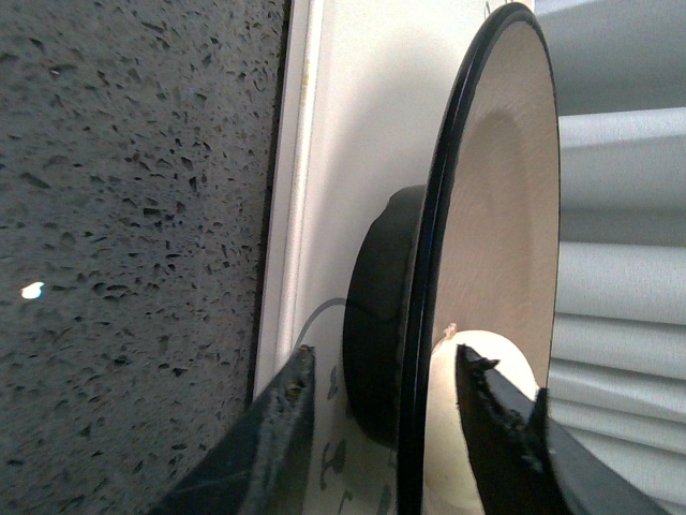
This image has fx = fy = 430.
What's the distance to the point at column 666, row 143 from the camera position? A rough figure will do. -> Somewhere near 30 centimeters.
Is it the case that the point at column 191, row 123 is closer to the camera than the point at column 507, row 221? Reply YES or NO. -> YES
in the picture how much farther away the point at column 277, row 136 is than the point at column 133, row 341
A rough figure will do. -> Depth difference is 3 centimeters.
